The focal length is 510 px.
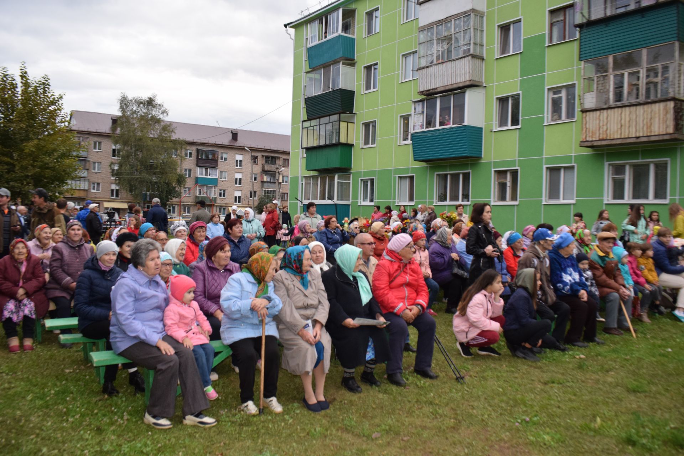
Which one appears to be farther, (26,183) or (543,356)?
(26,183)

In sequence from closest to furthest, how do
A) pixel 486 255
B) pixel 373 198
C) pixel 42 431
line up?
pixel 42 431 < pixel 486 255 < pixel 373 198

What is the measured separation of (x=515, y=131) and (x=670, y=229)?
708 centimetres

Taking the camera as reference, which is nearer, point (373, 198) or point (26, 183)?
point (26, 183)

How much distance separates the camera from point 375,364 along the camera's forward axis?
6.22 m

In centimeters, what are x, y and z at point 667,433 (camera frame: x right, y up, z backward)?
(294, -186, -465)

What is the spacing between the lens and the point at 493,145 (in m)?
20.2

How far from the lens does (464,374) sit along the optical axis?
6551mm

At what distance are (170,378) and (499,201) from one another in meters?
17.3

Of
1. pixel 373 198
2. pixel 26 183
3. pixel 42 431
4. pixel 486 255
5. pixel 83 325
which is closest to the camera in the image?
pixel 42 431

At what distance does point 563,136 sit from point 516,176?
2.41m

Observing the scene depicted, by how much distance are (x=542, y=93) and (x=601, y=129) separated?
3038mm

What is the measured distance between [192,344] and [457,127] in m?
17.3

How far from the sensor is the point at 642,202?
628 inches

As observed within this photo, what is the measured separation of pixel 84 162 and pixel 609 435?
74.2m

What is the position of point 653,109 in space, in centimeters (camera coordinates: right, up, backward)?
(899, 342, -1486)

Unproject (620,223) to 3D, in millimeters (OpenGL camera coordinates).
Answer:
(8850, 141, -16328)

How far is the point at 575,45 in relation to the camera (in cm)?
1752

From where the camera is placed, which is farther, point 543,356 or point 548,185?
point 548,185

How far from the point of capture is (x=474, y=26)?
20203mm

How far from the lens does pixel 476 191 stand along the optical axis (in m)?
20.8

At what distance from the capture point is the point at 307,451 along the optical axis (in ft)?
14.6

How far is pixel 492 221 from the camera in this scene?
786 inches
